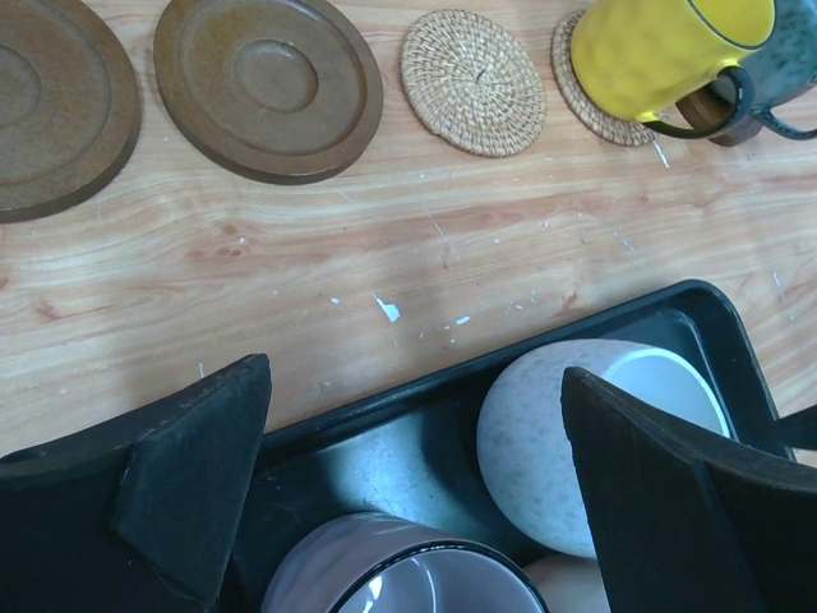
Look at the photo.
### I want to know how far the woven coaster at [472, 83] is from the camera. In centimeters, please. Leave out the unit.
29.7

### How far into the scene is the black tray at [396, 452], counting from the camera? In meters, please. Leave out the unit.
0.235

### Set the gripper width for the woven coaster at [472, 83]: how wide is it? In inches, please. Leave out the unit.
3.8

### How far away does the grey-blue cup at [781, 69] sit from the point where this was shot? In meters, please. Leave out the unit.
0.338

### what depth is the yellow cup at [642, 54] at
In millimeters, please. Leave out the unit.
288

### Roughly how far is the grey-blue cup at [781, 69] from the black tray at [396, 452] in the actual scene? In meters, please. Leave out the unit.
0.364

